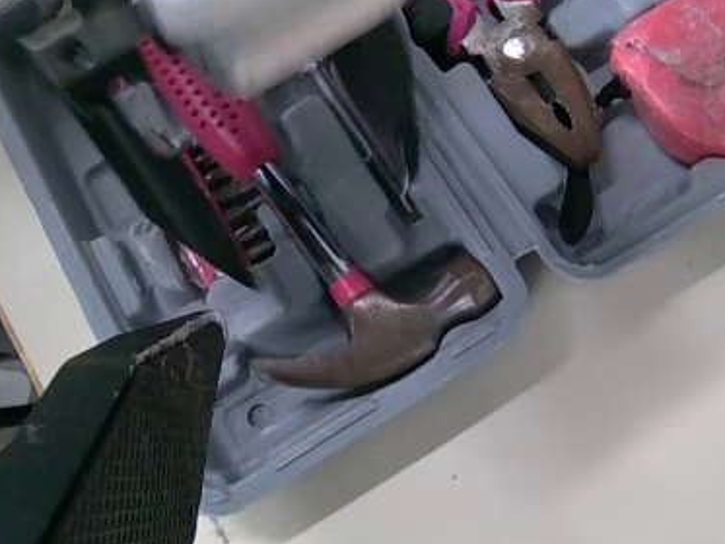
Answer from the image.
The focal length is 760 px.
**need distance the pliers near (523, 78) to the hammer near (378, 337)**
9.4 centimeters

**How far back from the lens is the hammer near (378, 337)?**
22.7 centimeters

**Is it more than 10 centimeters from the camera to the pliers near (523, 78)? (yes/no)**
Yes

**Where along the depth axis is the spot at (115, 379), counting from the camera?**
7.5 centimeters

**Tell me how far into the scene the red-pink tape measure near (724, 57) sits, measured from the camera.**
22.6 centimeters

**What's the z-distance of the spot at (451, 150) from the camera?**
24.1 centimeters

